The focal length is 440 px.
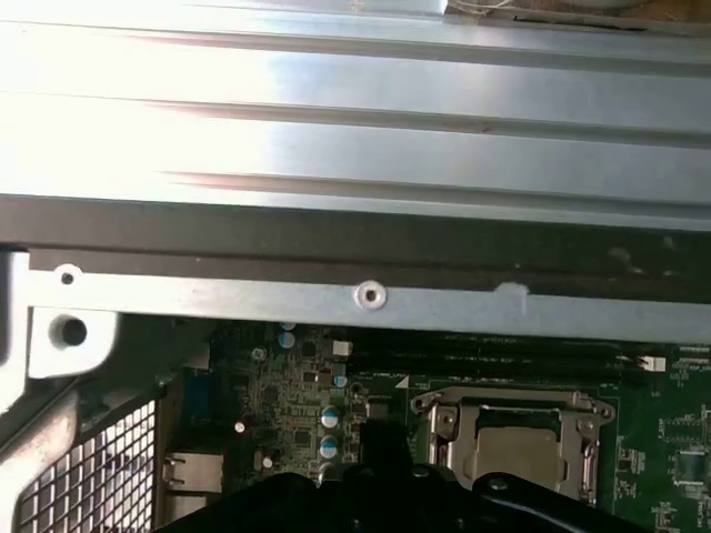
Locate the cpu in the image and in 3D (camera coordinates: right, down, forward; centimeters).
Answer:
[517, 455], at (8.0, 9.0, 21.2)

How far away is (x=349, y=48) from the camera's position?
0.808 feet

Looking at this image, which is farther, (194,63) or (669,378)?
(194,63)

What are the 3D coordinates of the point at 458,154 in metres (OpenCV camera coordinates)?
(0.060, -0.066, 0.251)

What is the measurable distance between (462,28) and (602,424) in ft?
0.735

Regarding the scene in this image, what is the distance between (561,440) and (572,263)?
178 mm

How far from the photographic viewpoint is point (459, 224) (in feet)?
0.233

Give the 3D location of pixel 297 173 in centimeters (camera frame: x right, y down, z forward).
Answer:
(-3.2, -5.6, 25.2)

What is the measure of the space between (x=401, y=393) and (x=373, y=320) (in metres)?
0.159

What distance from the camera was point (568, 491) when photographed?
21.4 cm

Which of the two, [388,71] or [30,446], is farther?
[388,71]

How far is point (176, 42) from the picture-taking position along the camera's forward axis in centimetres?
24.5

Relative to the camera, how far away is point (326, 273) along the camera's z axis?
7.2cm

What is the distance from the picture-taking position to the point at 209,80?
0.808 feet

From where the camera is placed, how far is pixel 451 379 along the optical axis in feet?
0.722

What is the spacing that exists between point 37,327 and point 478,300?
7.4cm

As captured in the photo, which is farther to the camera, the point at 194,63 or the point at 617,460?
the point at 194,63

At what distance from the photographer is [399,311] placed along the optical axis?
0.236 feet
